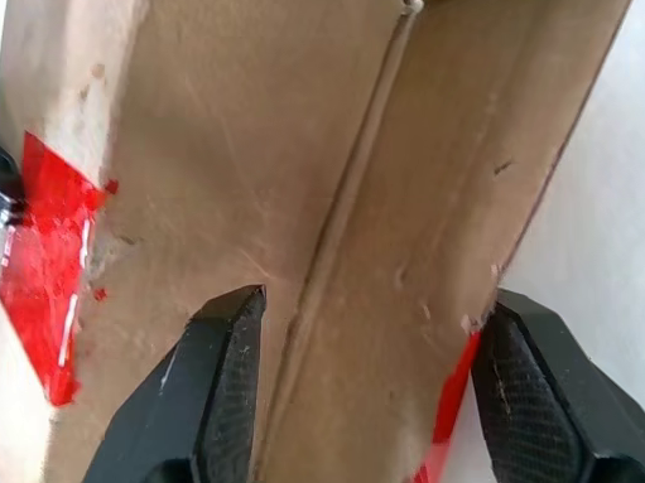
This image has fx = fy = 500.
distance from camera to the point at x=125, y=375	93 millimeters
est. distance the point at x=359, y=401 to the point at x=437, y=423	19 millimeters
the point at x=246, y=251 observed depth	107 millimeters
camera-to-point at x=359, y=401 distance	98 millimeters
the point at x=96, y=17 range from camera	84 millimeters
